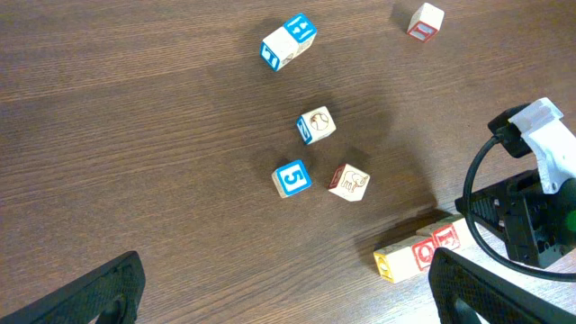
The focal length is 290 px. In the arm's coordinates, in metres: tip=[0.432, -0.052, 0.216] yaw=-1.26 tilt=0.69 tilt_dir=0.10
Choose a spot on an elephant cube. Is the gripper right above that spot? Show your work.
Elephant cube: pixel (348, 184)
Spot straight below the gripper: (251, 237)
Error right in the image: about 0.100 m
Error up in the image: about 0.057 m
Image right, in the arm's axes = (cos(yaw), sin(yaw)) = (cos(-1.26), sin(-1.26)) = (0.306, -0.952)
Image up, in the arm's axes = (-sin(yaw), cos(yaw)) = (0.952, 0.306)
Move = error right * image right + error up * image up = 0.100 * (0.306, -0.952) + 0.057 * (0.952, 0.306) = (0.085, -0.078) m
Goal = tip + move = (0.432, -0.052) + (0.085, -0.078) = (0.517, -0.130) m
Distance to move = sqrt(0.085^2 + (-0.078)^2) = 0.115 m
Lined up (within 0.02 m)? 0.115 >= 0.02, so no
